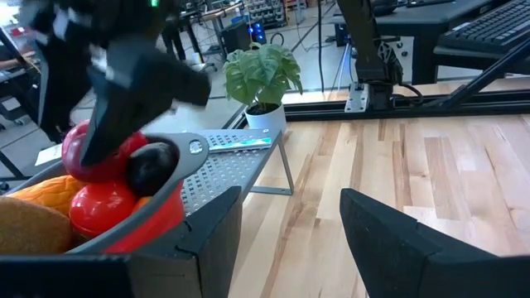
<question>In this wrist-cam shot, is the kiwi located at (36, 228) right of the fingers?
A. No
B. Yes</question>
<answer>A. No</answer>
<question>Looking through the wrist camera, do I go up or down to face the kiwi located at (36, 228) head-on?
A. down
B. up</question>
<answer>A. down</answer>
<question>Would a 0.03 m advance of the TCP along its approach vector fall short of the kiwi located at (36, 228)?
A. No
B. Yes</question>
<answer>B. Yes</answer>
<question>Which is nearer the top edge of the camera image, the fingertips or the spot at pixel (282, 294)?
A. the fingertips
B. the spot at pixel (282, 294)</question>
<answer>A. the fingertips</answer>
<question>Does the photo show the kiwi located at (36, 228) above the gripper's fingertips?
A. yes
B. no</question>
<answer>B. no</answer>
